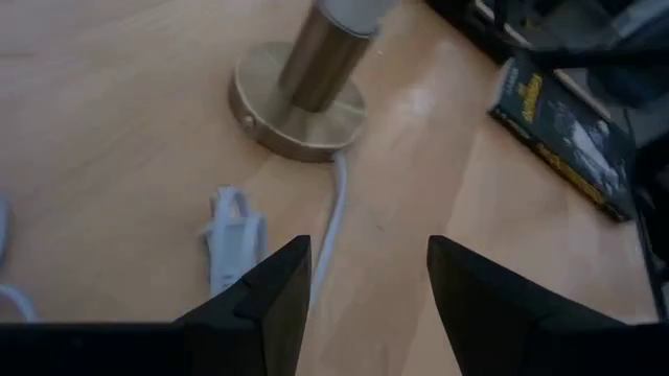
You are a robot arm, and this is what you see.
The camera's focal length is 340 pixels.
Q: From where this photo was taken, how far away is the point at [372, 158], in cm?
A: ~25.4 centimetres
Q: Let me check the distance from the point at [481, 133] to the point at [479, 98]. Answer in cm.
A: ~6.2 centimetres
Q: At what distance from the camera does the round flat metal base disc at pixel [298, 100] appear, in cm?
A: ~21.4 centimetres
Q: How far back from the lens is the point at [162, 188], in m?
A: ~0.169 metres
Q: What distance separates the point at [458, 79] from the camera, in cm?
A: ~39.3 centimetres
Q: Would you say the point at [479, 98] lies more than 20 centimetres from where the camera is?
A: Yep
